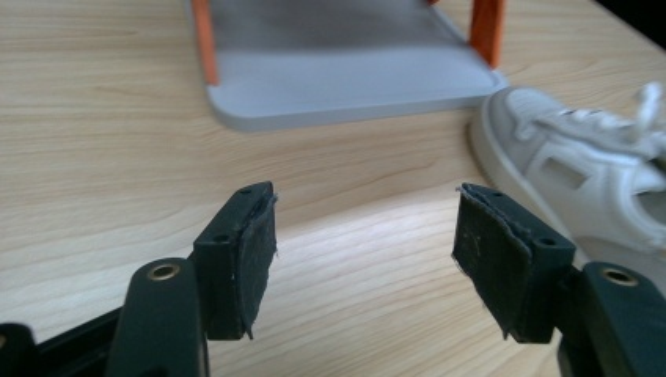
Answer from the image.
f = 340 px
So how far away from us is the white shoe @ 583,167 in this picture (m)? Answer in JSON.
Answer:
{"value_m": 0.179}
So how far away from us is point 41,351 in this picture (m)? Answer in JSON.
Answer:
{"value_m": 0.057}
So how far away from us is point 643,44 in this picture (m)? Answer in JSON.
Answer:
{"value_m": 0.459}
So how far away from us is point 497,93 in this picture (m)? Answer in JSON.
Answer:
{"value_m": 0.241}
